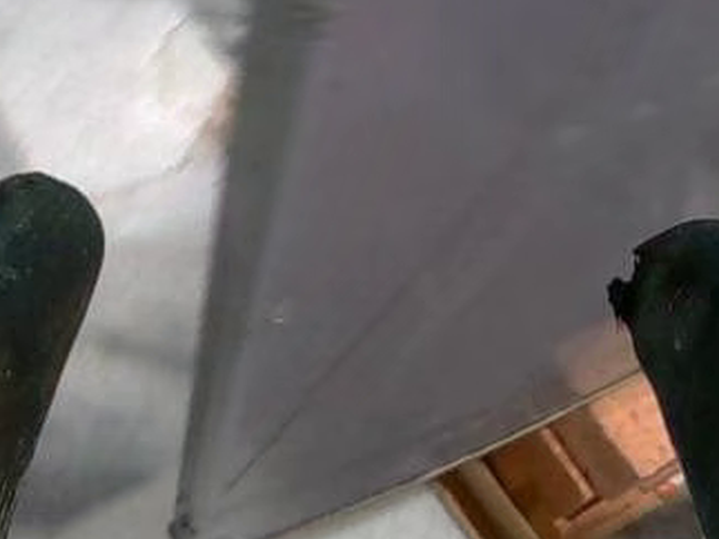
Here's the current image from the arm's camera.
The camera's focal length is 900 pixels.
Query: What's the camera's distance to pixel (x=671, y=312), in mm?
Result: 95mm.
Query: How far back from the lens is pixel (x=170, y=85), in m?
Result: 1.064m.
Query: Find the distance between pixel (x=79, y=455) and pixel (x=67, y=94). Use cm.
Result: 45.0cm.
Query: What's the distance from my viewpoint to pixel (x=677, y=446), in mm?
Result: 95mm.
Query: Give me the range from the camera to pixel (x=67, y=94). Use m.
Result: 1.027m.
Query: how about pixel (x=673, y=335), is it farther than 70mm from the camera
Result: Yes.
